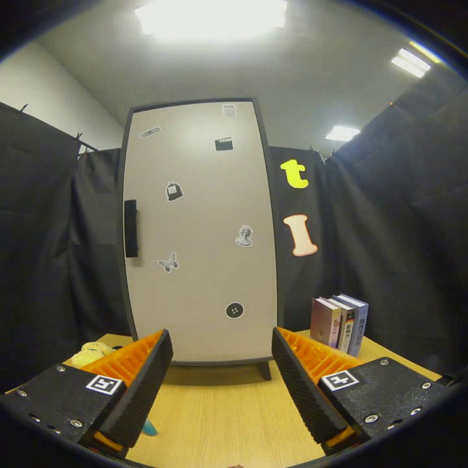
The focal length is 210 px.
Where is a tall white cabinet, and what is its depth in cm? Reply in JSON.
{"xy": [199, 234], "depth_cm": 43.1}
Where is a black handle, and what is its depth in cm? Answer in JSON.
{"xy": [131, 228], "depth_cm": 41.7}
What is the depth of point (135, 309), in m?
0.416
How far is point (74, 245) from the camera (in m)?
1.052
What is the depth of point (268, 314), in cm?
41.6
